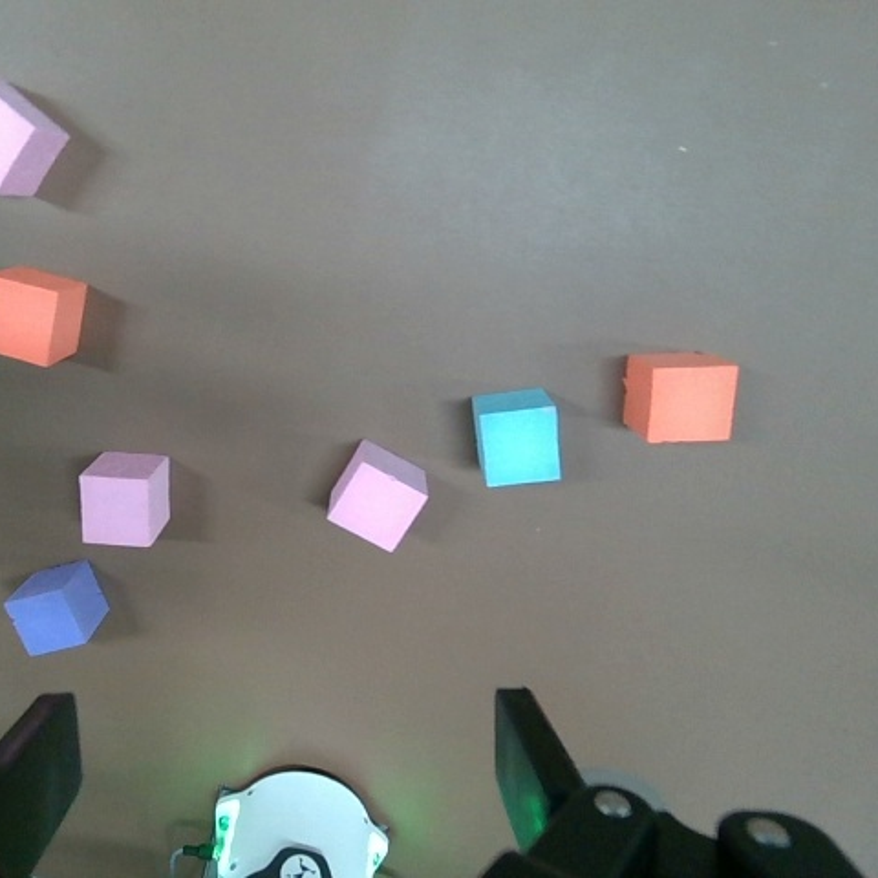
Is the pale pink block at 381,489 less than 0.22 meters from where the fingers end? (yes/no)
no

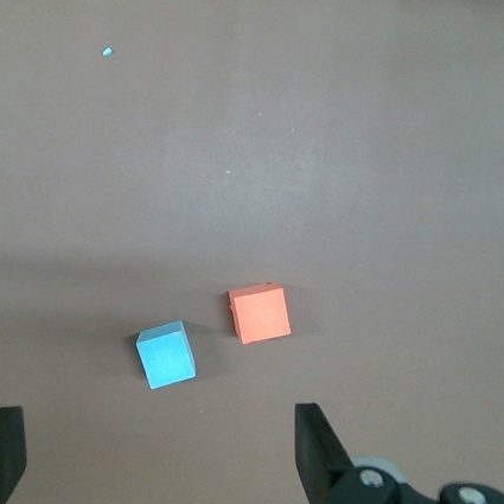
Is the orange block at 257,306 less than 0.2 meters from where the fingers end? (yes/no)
no

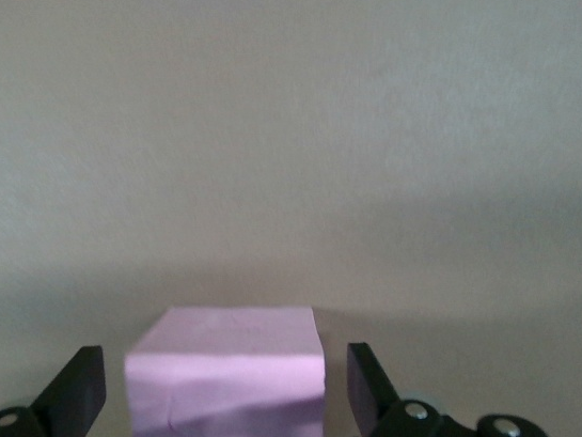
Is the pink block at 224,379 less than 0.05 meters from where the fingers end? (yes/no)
yes

